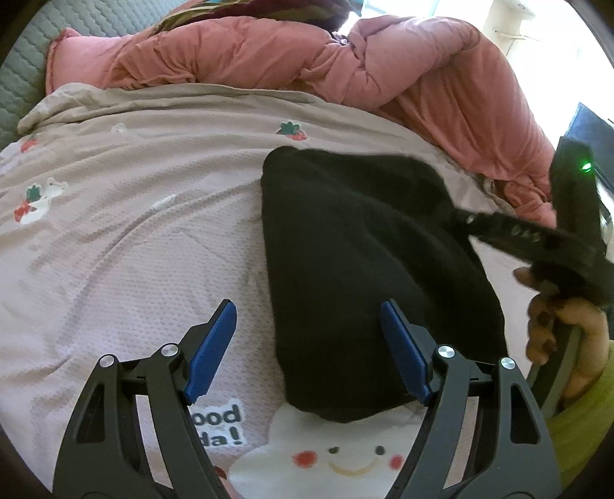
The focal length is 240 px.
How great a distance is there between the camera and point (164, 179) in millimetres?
231

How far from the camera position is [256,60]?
1.143 ft

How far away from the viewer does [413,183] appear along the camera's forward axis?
0.21m

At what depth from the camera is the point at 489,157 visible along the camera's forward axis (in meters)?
0.42

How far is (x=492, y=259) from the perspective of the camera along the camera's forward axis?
30.9 centimetres

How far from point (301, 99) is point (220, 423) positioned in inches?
19.93

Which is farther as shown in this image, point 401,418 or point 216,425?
point 401,418

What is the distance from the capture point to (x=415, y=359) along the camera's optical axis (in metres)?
0.07

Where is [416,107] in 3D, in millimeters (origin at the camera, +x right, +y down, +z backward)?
(273, -342, -469)

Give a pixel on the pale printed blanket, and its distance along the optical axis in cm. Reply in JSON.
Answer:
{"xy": [114, 250], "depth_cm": 16.4}

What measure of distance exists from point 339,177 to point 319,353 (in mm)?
163

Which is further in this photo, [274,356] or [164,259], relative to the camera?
[164,259]

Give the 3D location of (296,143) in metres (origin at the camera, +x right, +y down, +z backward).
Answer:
(-0.016, -0.154, -0.336)

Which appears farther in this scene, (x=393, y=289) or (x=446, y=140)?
(x=446, y=140)

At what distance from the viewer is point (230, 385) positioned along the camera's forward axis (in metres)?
0.13

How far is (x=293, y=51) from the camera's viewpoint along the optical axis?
1.161 ft

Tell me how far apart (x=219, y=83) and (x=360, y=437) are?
55.5 cm

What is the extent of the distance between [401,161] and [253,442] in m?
0.27
